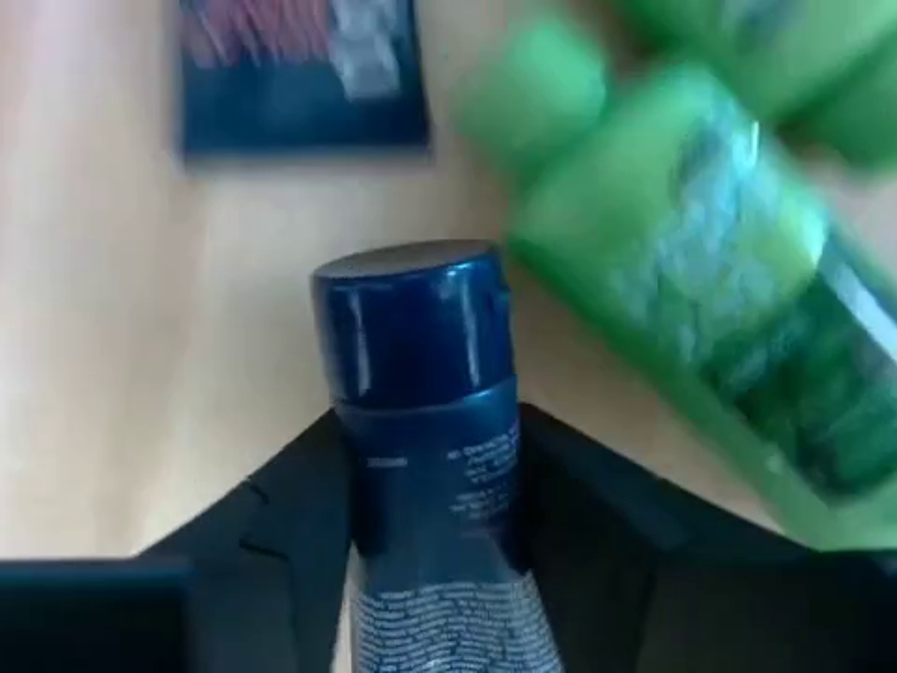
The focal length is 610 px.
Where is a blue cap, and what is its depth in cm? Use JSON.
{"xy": [412, 300], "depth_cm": 7.9}
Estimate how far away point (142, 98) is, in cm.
11.5
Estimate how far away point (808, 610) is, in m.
0.041
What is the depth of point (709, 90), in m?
0.082
